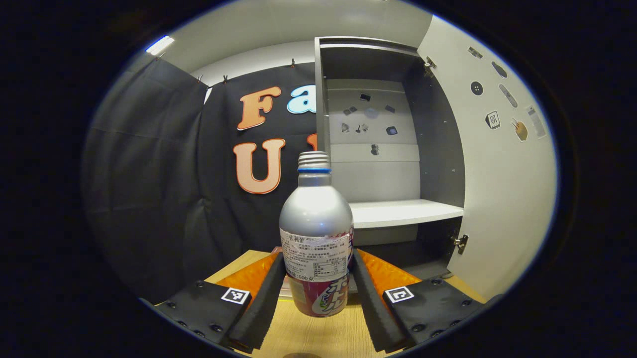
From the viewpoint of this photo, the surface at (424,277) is 0.26 m away.
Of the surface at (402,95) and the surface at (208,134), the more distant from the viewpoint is the surface at (208,134).
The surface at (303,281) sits 0.10 m from the camera.
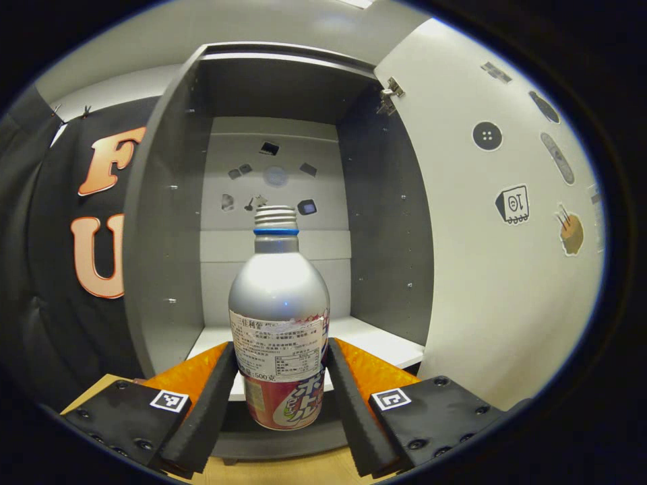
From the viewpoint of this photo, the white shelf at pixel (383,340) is 0.33 m away.
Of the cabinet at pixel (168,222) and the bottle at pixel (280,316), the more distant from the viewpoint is the cabinet.
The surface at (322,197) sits 0.52 m from the camera.
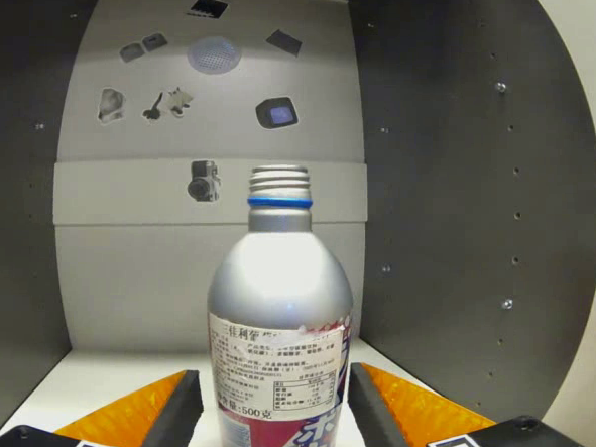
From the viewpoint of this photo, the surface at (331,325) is 0.12 m away.
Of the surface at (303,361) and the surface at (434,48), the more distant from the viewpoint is the surface at (434,48).
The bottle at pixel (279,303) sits 0.12 m from the camera.
